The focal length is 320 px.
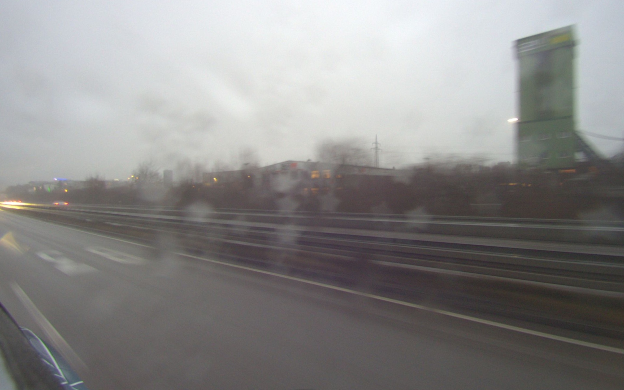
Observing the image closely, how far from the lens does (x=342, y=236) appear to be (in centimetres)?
751

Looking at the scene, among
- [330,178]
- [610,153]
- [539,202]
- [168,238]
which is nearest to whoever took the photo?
[168,238]

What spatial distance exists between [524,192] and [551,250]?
14.4 metres

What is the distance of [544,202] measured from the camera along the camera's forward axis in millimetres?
16161

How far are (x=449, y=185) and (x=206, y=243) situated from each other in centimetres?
1782

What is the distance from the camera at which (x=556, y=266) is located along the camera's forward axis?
433cm

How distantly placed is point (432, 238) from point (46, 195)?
5.72 meters

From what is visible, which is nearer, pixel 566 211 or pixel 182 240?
pixel 182 240

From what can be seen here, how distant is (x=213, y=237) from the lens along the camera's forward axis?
982 centimetres

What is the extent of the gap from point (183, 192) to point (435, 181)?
110 feet

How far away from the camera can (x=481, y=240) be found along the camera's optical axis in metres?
5.32

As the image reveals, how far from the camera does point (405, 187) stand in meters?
20.8

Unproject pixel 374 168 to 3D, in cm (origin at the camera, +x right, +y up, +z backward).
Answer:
(516, 188, -2483)

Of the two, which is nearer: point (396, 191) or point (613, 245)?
point (613, 245)

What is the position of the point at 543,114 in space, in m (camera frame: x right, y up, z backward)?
(38.37, 12.54, -52.63)

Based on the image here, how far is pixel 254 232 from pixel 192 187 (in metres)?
38.1

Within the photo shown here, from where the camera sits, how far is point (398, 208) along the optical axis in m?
21.7

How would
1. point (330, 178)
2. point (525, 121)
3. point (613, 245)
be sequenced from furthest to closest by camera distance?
point (525, 121)
point (330, 178)
point (613, 245)

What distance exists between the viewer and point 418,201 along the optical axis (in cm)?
2066

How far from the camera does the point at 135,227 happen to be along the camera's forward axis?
1398 cm

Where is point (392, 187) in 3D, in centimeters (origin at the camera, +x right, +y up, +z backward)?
(582, 46, -2201)

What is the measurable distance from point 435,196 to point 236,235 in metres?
14.5

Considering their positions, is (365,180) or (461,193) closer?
(461,193)
